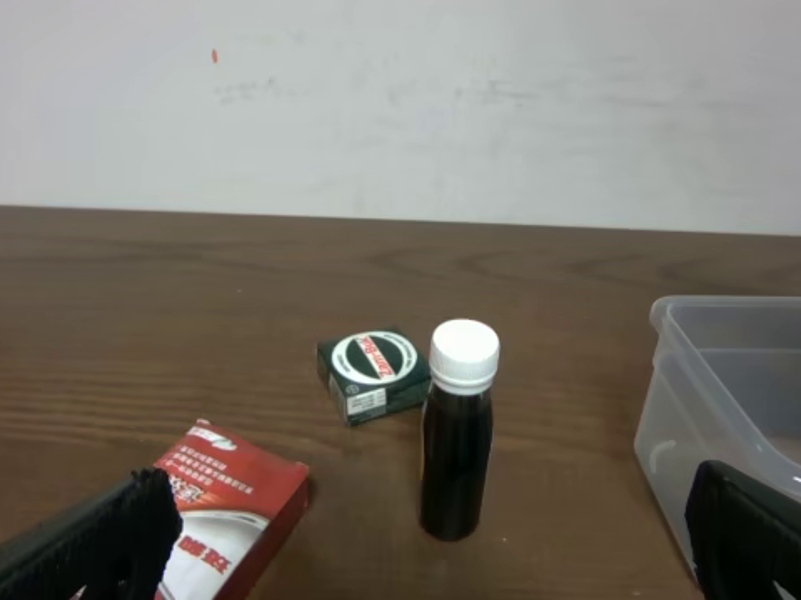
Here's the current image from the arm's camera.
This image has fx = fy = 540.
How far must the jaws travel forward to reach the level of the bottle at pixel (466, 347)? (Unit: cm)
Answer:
12.7 centimeters or so.
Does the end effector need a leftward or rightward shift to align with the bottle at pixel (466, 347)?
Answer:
Right, no doubt.
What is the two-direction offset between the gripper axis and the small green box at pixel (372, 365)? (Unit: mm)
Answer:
You'd move 30 millimeters left and 120 millimeters down.
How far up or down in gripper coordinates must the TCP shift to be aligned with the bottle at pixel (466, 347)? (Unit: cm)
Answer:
It's 4.6 centimeters down in the gripper's frame.
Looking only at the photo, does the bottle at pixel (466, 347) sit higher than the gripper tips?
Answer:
Yes.
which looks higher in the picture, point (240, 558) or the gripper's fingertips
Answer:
The gripper's fingertips are higher in the picture.
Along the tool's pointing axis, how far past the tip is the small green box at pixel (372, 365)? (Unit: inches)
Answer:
Close to 8.9 inches.
